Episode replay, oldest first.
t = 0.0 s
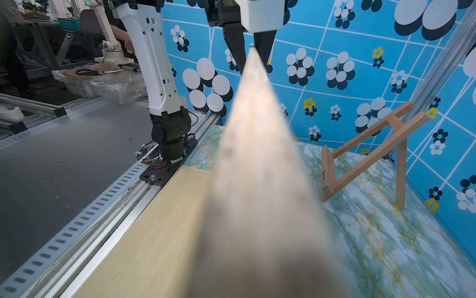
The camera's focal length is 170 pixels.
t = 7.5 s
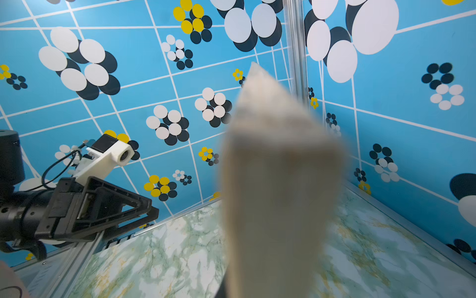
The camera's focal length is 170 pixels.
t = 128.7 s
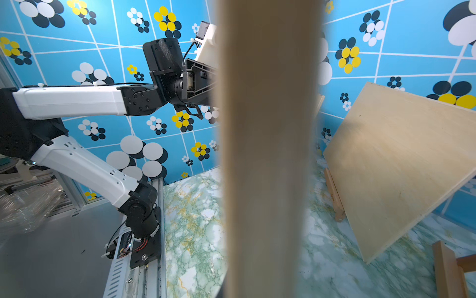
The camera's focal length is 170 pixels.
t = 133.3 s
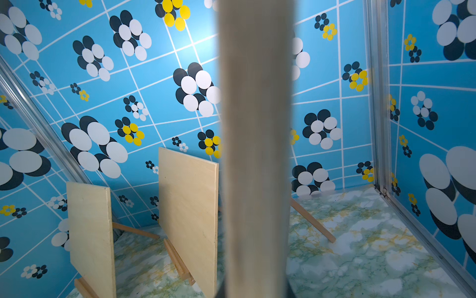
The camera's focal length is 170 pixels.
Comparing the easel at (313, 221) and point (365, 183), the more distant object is point (365, 183).
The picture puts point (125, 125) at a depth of 25.1 in.
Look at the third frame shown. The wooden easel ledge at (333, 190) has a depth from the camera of 20.4 in.
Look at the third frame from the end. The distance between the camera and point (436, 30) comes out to 9.5 in.
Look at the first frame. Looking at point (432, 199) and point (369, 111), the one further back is point (369, 111).
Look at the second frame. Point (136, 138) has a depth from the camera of 18.0 in.
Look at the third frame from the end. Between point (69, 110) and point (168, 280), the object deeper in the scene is point (69, 110).
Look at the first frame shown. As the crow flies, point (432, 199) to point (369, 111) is 12.4 in.
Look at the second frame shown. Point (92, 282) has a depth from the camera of 14.9 in.
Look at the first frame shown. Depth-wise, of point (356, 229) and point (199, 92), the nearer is point (356, 229).
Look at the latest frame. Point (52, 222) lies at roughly 25.0 in from the camera.
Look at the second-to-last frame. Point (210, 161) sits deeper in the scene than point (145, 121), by 7.0 in.
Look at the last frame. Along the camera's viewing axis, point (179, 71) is 21.8 in out.
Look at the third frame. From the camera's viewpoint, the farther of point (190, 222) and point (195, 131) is point (195, 131).
